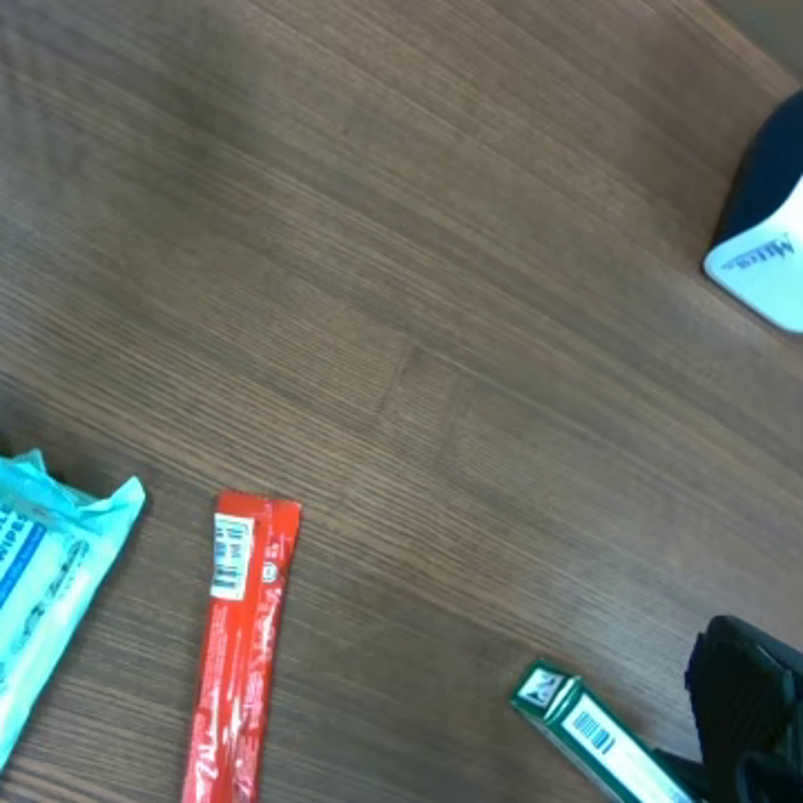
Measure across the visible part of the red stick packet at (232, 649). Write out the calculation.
Actual size ≈ 2.8 cm
Edge pixels: (203, 646), (274, 655)
Apparent size = √((274 − 203)² + (655 − 646)²) = 72 px
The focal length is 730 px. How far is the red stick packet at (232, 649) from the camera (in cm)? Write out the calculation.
Depth = focal length × actual size / apparent size = 730 × 2.8 / 72 = 28.4 cm
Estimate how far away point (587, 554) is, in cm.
35.8
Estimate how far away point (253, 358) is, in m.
0.311
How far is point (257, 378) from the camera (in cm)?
31.1
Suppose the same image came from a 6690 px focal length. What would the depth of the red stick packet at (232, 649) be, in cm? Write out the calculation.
Depth = focal length × actual size / apparent size = 6690 × 2.8 / 72 = 260.2 cm
